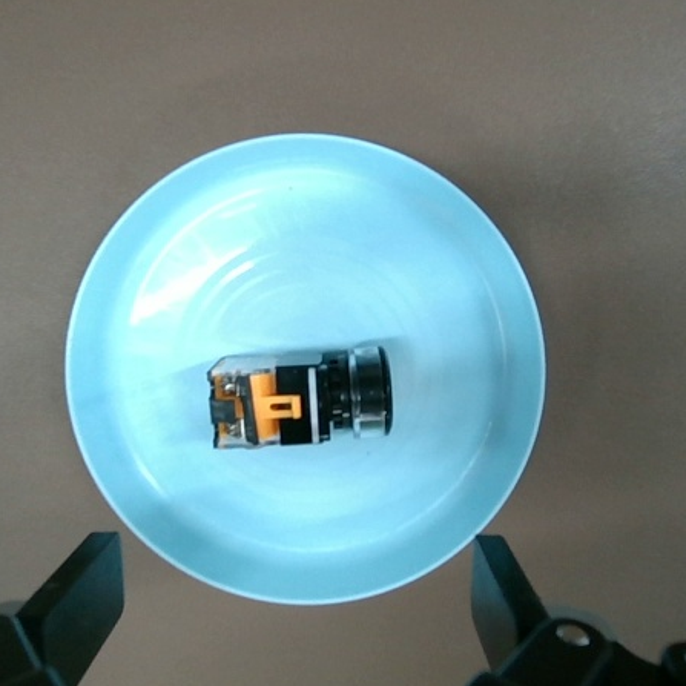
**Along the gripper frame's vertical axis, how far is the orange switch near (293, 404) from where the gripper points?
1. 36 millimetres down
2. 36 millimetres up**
2. 36 millimetres up

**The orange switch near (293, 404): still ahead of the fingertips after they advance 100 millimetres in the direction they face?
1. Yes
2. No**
2. No

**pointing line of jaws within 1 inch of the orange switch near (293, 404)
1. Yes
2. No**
2. No

